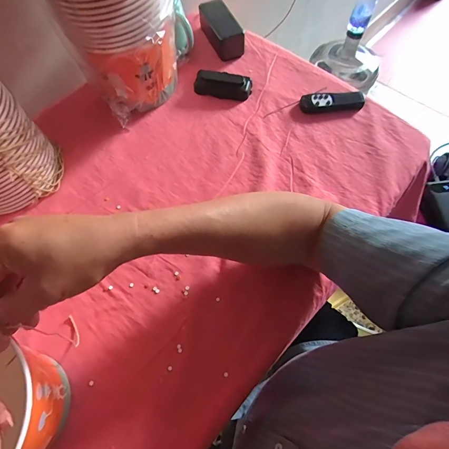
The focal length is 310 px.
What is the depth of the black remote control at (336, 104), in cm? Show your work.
Edge pixels: (299, 104), (365, 100)
True size across the view ≈ 12.2 cm
Size in the image = sqrt((365 - 299)^2 + (104 - 100)^2) = 66 px
Distance = focal length * true size / size in the image = 310 * 12.2 / 66 = 57.3 cm
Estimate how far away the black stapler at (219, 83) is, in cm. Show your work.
Edge pixels: (195, 79), (251, 91)
True size across the view ≈ 11.0 cm
Size in the image = sqrt((251 - 195)^2 + (91 - 79)^2) = 57 px
Distance = focal length * true size / size in the image = 310 * 11.0 / 57 = 59.8 cm
